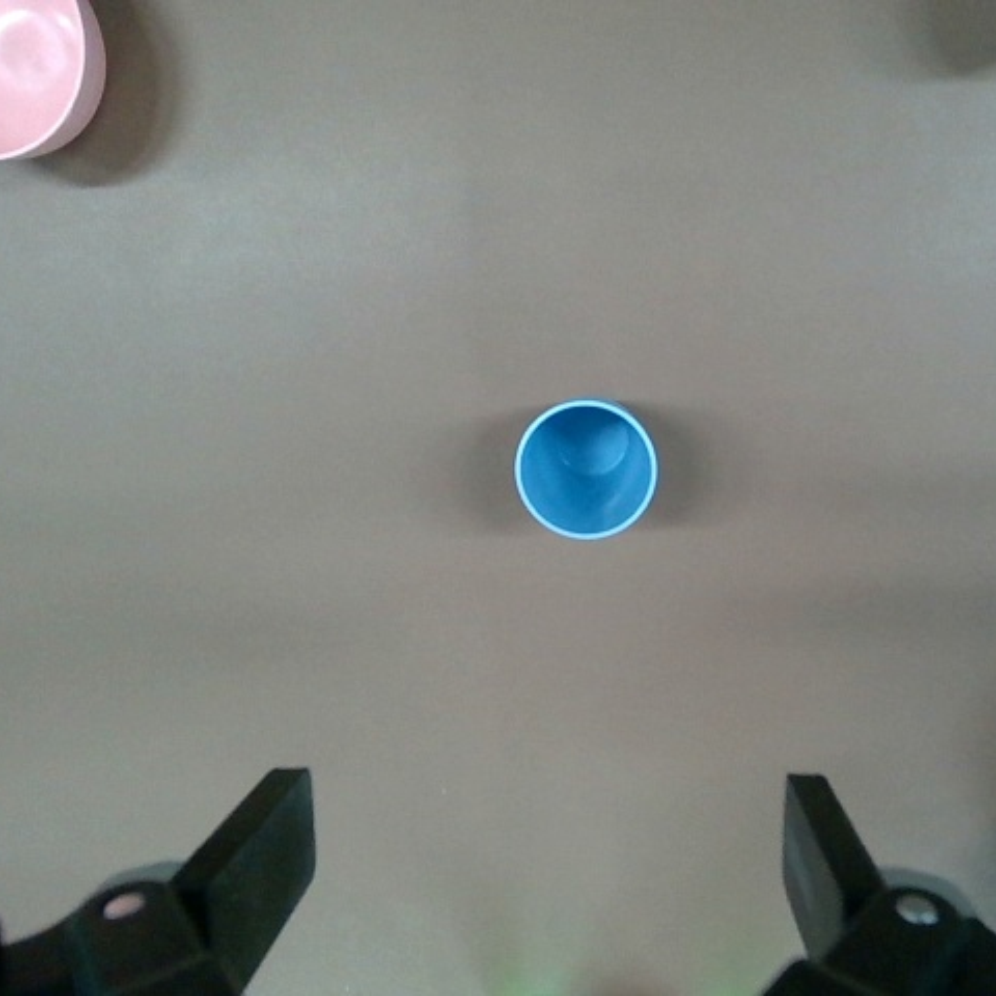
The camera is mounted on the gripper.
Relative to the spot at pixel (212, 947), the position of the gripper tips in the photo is higher.
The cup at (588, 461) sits 39 centimeters from the gripper's fingertips.
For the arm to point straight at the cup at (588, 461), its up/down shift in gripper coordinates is 4 centimeters up.
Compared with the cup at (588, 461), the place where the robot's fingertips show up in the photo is lower.
